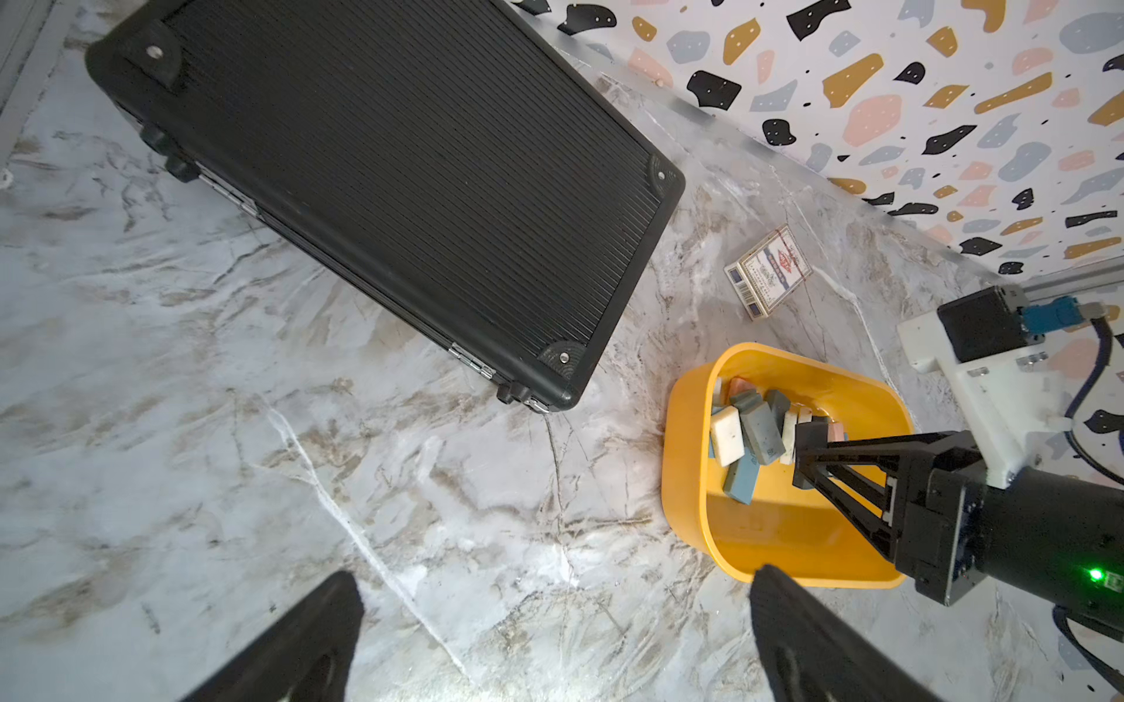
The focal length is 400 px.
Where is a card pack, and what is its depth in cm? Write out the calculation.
Pixel: (768, 271)
Edges: (750, 248), (787, 296)
Apparent size = √((787 - 750)² + (296 - 248)²) = 61 px
True size ≈ 5.9 cm
Depth = focal length × true size / apparent size = 400 × 5.9 / 61 = 38.7 cm
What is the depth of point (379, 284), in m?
0.23
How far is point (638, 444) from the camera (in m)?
0.33
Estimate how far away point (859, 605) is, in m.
0.40
